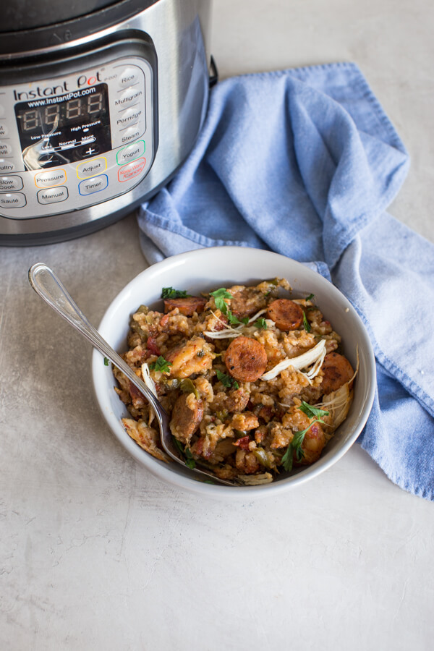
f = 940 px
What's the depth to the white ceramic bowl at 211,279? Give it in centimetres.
64
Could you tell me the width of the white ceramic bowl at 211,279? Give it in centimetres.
16
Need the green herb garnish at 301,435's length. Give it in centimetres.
4
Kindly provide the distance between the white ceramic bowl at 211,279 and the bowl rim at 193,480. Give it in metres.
0.16
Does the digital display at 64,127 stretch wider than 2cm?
Yes.
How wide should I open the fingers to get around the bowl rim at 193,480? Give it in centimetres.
17
